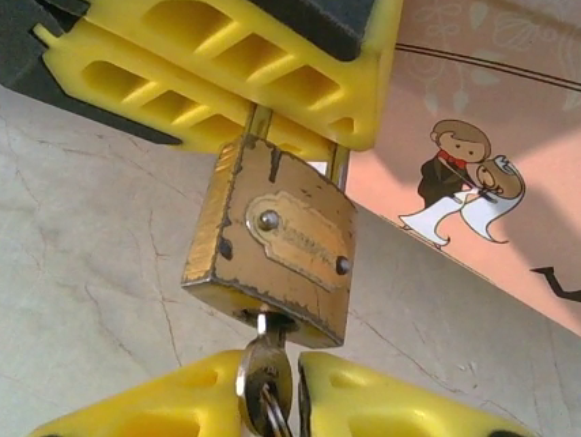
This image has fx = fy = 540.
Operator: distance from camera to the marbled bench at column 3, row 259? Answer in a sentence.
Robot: The marbled bench at column 3, row 259 has a depth from the camera of 5.7 inches.
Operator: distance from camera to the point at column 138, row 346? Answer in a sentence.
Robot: The point at column 138, row 346 has a depth from the camera of 5.6 inches.
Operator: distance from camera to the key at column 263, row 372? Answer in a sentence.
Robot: The key at column 263, row 372 has a depth from the camera of 3.1 inches.
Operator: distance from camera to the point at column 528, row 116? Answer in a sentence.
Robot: The point at column 528, row 116 has a depth from the camera of 4.6 inches.
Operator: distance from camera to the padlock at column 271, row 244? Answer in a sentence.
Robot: The padlock at column 271, row 244 has a depth from the camera of 3.3 inches.
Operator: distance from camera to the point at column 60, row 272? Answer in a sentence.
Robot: The point at column 60, row 272 has a depth from the camera of 5.8 inches.
